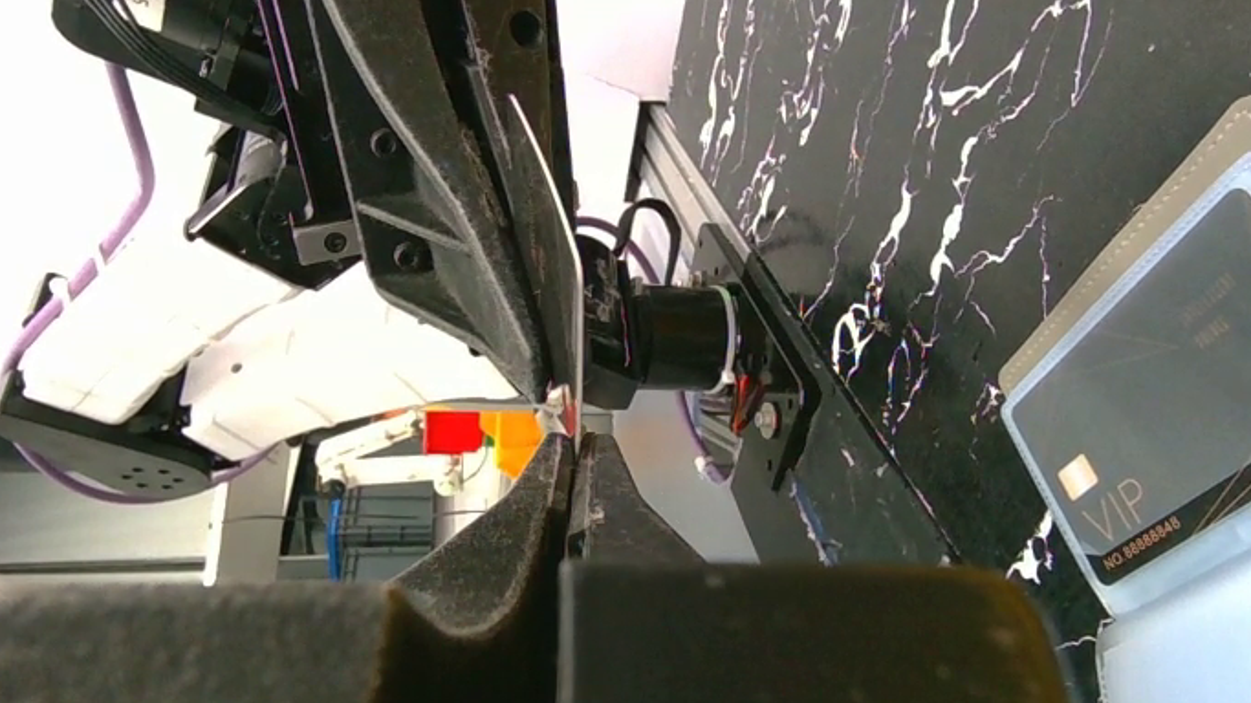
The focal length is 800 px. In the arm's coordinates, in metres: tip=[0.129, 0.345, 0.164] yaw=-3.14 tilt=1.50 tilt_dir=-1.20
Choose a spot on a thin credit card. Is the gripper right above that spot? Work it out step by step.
Thin credit card: pixel (1224, 379)
Where the gripper would land: (1175, 469)
Error right in the picture ≈ 0.017 m
Error up in the picture ≈ 0.017 m
Picture right, in the arm's axes = (cos(yaw), sin(yaw)) = (cos(-3.14), sin(-3.14)) = (-1.000, -0.002)
Picture up, in the arm's axes = (-sin(yaw), cos(yaw)) = (0.002, -1.000)
Move = error right * picture right + error up * picture up = 0.017 * (-1.000, -0.002) + 0.017 * (0.002, -1.000) = (-0.017, -0.017) m
Goal = tip + move = (0.129, 0.345) + (-0.017, -0.017) = (0.112, 0.328) m
Length of the move = sqrt((-0.017)^2 + (-0.017)^2) = 0.024 m
Lined up (within 0.02 m)? 0.024 >= 0.02, so no
